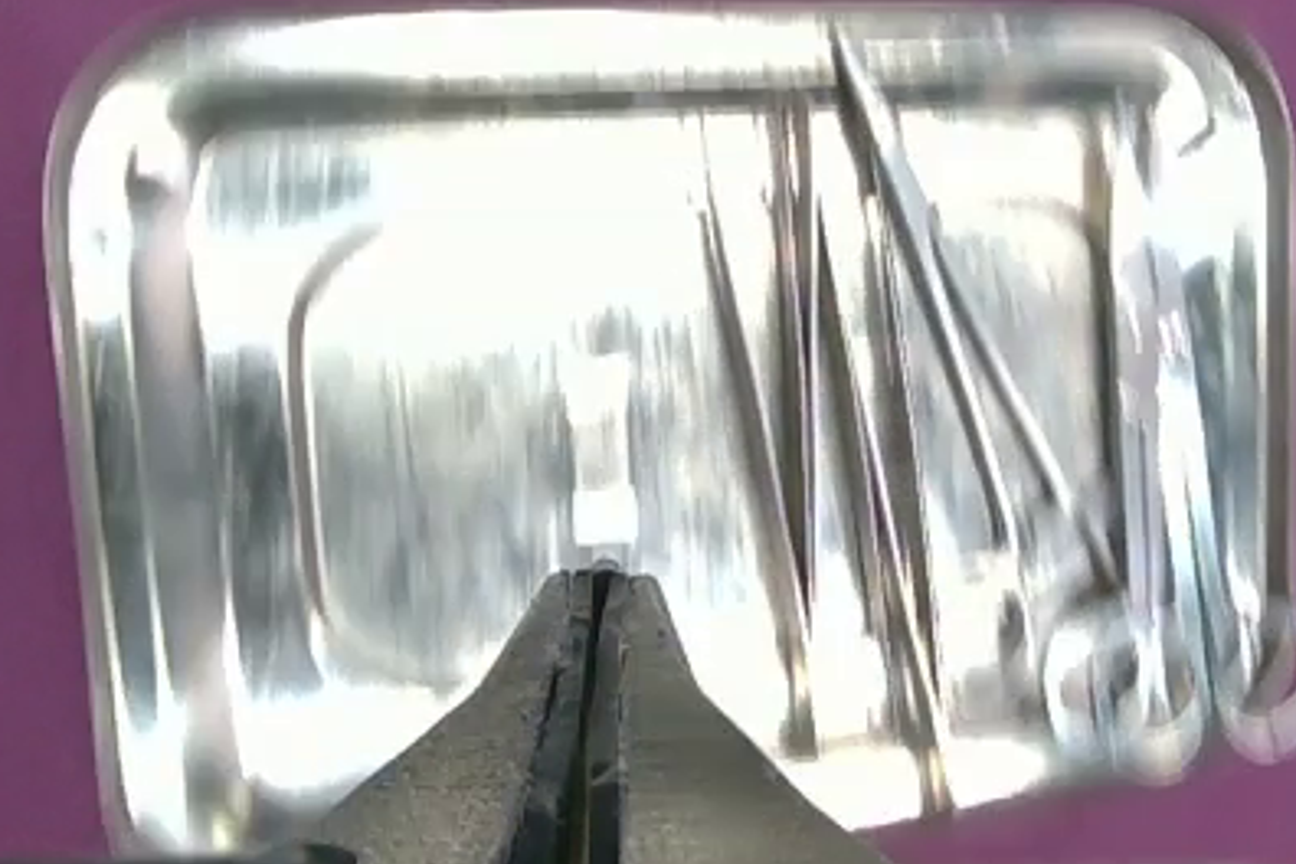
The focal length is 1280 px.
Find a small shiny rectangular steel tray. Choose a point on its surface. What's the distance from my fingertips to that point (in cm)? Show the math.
Where the fingertips would meet: pixel (608, 588), depth: about 14.8 cm
Small shiny rectangular steel tray: pixel (865, 325), depth: about 25.8 cm
Ahead = object depth - fingertip depth = 25.8 - 14.8 = 11.0 cm
Right of the fingertips: about 4.6 cm
Down from the fingertips: about -3.5 cm
Distance = sqrt(ahead^2 + right^2 + down^2) = sqrt(11.0^2 + 4.6^2 + (-3.5)^2) = 12.4 cm
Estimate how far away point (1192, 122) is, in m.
0.27
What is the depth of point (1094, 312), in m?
0.27
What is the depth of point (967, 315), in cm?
26.3
